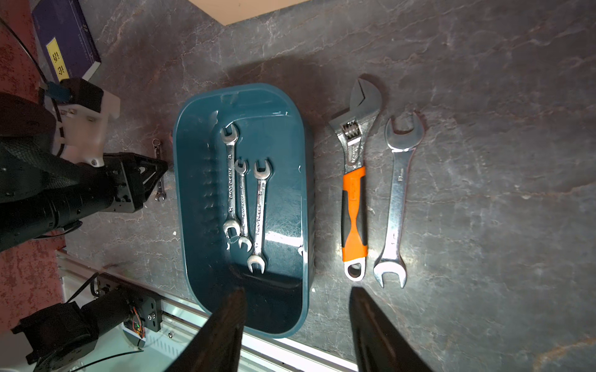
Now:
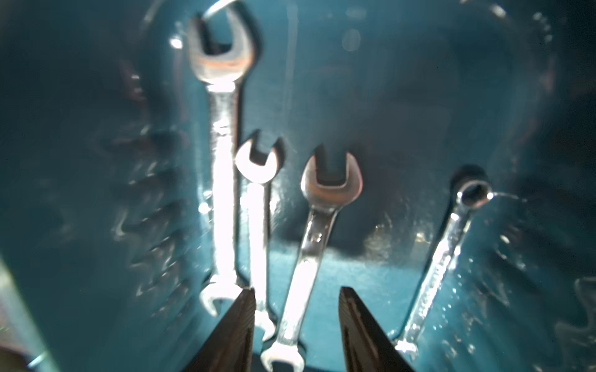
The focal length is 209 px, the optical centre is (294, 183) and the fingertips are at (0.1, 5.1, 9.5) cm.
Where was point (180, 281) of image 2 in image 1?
[215, 219]
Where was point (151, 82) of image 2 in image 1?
[211, 145]
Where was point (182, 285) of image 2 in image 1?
[215, 222]
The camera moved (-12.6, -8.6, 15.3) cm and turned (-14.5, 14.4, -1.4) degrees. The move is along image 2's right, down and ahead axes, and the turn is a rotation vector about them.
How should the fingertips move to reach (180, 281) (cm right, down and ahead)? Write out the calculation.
Match in image 1: (215, 219)
Lens distortion: small
Without the rotation = (215, 219) rotated by (14.5, -14.4, 1.4) degrees = (148, 164)
Disparity in y = 164 - 281 = -117 px
Pixels from centre = 164 - 183 = -19 px
Depth = (focal length × move down - pixels from centre × move ahead) / disparity = (209 × (-8.6) - (-19) × 15.3) / (-117) = (-1797.4 - (-290.7)) / (-117) = -1506.7 / (-117) = 12.9 cm
Right of the camera ≈ -7.1 cm
Down from the camera ≈ 5.6 cm
From the fingertips = (right, down, depth) - fingertips = (-7.1, 5.6, 12.9) - (0.1, 5.1, 9.5) = (-7.2, 0.5, 3.4) cm
Would closing now pinch that exact spot? no
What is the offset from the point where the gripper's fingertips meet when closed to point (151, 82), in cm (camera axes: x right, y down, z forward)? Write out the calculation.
Match in image 1: (211, 145)
Lens distortion: small, but non-square pixels can throw off triangulation
Estimated depth ≈ 8.8 cm
Right of the camera ≈ -6.0 cm
Down from the camera ≈ -4.0 cm
From the fingertips = (right, down, depth) - fingertips = (-6.0, -4.0, 8.8) - (0.1, 5.1, 9.5) = (-6.1, -9.1, -0.7) cm
Would closing now pinch that exact spot? no
